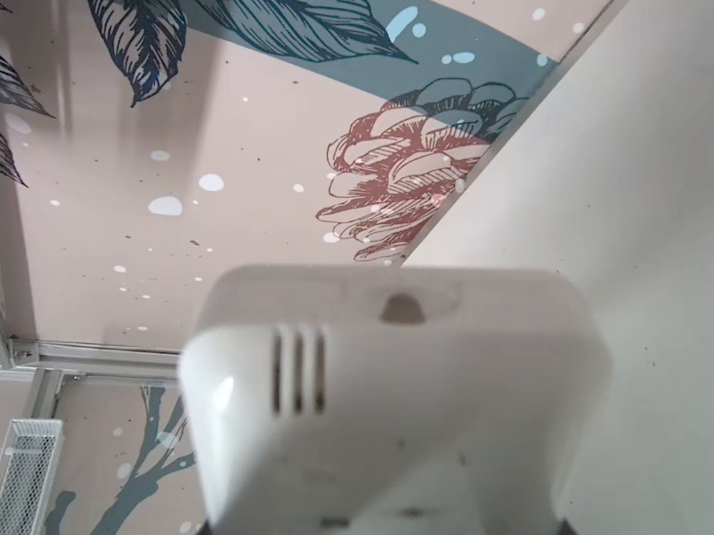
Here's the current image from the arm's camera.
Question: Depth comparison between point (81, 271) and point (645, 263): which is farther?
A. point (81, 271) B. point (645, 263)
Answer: A. point (81, 271)

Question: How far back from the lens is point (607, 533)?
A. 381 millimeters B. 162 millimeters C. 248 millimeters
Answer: C. 248 millimeters

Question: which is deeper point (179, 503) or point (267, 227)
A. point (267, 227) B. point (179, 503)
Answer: B. point (179, 503)

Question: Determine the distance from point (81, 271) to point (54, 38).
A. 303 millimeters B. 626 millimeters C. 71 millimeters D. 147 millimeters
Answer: A. 303 millimeters

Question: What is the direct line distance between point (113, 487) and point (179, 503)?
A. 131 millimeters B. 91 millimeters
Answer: B. 91 millimeters

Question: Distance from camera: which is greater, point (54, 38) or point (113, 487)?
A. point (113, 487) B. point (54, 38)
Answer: A. point (113, 487)

